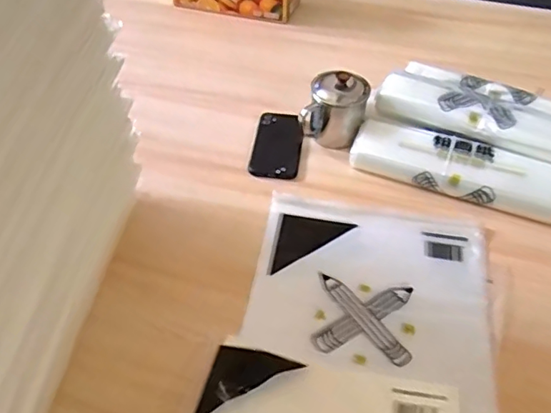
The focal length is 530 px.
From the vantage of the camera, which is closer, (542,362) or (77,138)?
(77,138)

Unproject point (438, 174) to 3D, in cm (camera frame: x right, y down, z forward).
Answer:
(23.1, -4.5, 75.8)

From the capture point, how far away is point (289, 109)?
0.881 meters

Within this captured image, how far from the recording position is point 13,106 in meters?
0.364

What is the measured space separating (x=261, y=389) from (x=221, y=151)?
0.379 m

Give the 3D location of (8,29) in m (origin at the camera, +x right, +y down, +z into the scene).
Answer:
(-0.178, -0.118, 0.344)

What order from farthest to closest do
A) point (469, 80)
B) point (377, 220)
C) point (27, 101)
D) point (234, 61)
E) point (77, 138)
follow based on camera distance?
point (234, 61) > point (469, 80) > point (377, 220) > point (77, 138) > point (27, 101)

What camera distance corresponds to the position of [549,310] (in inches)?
25.90

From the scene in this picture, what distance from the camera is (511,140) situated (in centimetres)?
75.0

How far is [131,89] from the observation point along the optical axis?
2.627ft

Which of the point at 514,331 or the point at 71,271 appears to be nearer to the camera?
the point at 71,271

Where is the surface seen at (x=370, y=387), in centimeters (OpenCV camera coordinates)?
(10.0, 19.1, 55.9)

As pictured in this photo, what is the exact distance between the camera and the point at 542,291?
67.0 centimetres

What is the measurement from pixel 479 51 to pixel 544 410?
27.60 inches

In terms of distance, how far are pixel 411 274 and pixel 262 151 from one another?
29.0 cm

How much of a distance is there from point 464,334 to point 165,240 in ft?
1.286

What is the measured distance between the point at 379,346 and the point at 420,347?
4.7cm

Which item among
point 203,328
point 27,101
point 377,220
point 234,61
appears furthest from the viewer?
point 234,61

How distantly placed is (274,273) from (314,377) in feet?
0.497

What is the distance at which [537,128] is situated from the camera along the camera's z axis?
740mm

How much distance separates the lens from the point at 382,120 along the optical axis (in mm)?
824

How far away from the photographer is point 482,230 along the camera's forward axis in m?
0.718

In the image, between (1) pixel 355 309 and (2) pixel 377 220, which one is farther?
(2) pixel 377 220
